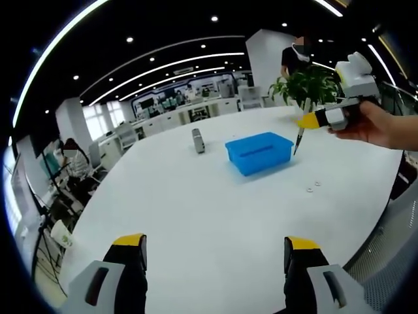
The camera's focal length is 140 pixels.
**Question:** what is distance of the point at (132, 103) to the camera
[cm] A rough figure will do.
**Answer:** 463

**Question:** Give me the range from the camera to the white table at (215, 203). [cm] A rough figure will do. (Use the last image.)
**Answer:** 28

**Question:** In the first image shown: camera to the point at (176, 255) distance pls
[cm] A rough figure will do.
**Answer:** 19

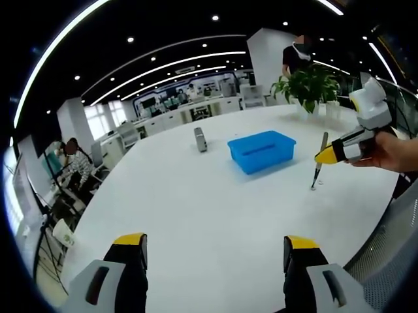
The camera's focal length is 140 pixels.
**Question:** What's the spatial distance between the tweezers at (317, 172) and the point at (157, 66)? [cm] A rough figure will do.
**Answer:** 533

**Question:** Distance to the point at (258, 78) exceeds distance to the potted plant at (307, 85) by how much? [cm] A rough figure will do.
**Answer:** 255

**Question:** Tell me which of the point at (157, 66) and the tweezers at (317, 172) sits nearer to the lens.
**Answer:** tweezers at (317, 172)

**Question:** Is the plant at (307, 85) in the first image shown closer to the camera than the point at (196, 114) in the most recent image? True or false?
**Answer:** True

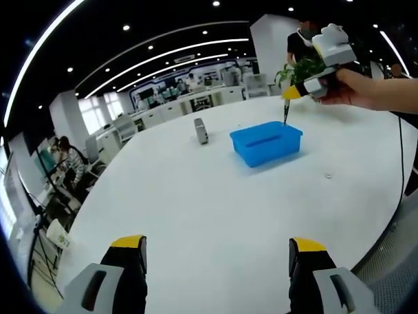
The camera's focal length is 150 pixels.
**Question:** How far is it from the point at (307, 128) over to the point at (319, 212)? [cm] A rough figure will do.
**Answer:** 38

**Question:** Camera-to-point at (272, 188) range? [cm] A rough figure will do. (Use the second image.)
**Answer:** 28

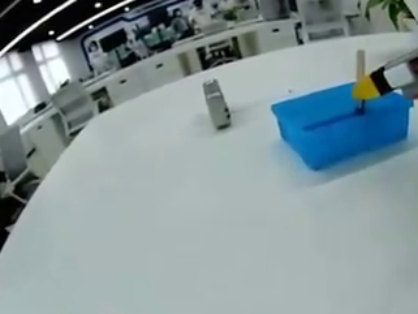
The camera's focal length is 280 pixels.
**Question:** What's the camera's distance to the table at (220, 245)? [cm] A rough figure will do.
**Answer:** 26

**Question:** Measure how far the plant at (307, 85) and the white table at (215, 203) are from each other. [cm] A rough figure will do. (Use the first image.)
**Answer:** 66

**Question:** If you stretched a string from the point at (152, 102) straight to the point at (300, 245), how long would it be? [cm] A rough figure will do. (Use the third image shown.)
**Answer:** 579

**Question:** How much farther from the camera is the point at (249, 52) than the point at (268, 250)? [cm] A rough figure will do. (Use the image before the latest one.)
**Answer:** 434

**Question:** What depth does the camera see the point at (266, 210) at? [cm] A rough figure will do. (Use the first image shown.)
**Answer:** 24

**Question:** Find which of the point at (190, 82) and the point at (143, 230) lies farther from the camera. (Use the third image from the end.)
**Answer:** point at (190, 82)

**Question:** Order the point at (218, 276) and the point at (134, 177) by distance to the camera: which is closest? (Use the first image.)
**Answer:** point at (218, 276)

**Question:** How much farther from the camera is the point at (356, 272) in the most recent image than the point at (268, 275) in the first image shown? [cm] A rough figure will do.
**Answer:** 4

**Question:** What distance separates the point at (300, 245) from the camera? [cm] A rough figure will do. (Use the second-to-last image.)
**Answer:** 7

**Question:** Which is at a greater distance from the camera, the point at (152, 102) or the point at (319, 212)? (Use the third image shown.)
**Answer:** point at (152, 102)

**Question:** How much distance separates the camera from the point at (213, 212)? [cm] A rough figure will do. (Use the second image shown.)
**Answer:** 26

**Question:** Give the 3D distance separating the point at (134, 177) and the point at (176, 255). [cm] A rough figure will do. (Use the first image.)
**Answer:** 39

